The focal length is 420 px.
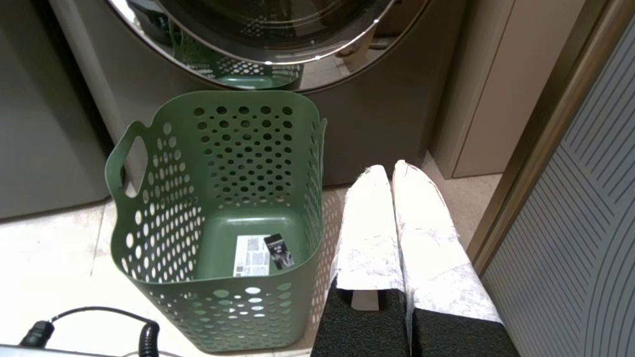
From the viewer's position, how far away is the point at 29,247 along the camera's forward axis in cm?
90.0

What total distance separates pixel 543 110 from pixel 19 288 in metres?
0.94

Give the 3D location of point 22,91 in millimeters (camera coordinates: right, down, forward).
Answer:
(-487, -144, 748)

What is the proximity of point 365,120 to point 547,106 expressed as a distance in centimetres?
49.3

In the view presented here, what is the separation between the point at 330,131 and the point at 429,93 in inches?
8.74

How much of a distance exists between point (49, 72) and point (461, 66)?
75.7cm

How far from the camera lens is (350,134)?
0.90 meters

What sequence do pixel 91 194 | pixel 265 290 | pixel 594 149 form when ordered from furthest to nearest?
pixel 91 194 → pixel 265 290 → pixel 594 149

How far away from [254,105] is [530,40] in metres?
0.53

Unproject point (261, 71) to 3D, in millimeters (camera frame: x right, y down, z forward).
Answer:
(-94, -183, 742)

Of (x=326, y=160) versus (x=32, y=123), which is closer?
(x=32, y=123)

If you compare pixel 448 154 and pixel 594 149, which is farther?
pixel 448 154

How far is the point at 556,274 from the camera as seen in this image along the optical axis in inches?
19.86

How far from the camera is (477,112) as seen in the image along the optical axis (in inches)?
34.67

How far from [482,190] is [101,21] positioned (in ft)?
2.79

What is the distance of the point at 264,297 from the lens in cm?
55.8

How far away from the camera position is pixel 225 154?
844mm

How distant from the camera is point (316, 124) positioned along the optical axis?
0.72 m

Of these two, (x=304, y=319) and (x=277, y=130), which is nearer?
(x=304, y=319)

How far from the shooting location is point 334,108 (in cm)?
83.4

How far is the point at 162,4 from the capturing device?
25.31 inches

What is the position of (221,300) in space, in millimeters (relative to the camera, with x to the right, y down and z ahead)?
(-122, 158, 551)

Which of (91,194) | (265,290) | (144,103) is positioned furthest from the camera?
(91,194)
